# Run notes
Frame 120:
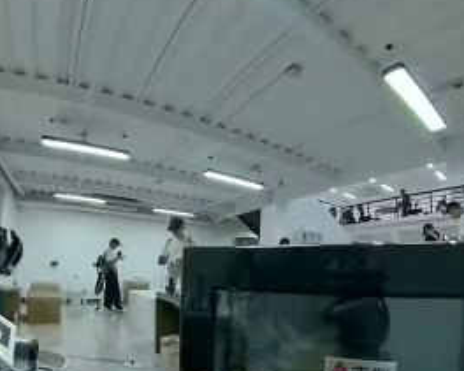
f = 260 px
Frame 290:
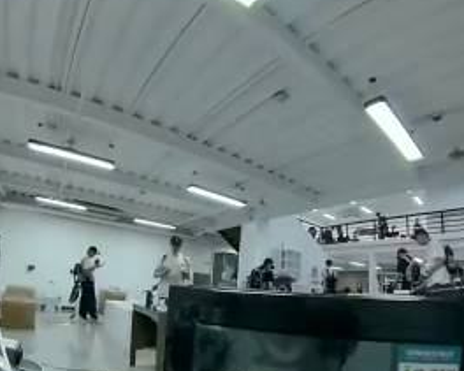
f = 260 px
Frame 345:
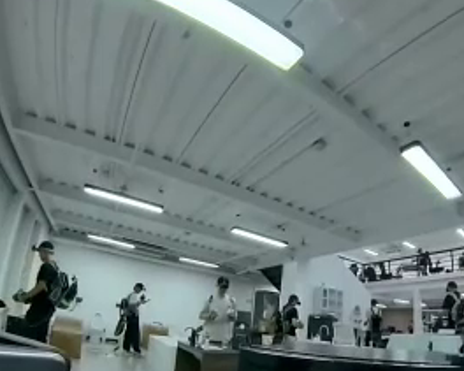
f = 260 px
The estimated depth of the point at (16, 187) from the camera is 12 ft.
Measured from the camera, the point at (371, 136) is 7 ft away.
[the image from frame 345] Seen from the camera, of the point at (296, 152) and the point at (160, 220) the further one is the point at (160, 220).
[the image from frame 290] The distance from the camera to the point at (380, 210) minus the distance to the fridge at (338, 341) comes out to 12 ft.
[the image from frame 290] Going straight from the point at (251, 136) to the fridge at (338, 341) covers 10 ft.
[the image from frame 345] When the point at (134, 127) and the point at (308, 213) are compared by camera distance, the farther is the point at (308, 213).
